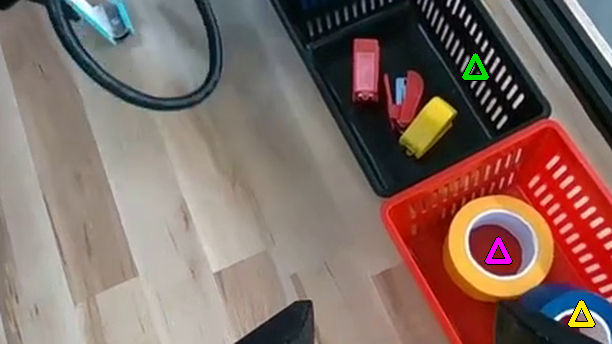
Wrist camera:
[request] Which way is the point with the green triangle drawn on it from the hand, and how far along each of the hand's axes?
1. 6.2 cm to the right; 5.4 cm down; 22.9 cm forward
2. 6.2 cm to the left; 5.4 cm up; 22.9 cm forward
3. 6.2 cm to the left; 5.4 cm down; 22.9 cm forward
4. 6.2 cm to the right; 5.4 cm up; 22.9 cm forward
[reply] 4. 6.2 cm to the right; 5.4 cm up; 22.9 cm forward
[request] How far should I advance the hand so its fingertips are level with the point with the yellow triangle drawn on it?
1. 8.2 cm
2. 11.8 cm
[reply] 2. 11.8 cm
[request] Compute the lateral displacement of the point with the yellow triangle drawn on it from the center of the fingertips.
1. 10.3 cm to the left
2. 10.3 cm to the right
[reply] 2. 10.3 cm to the right
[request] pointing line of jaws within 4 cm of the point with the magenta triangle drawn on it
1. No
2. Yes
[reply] 1. No
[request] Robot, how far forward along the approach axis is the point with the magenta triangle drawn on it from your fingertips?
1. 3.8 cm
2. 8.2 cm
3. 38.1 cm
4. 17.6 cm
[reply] 4. 17.6 cm
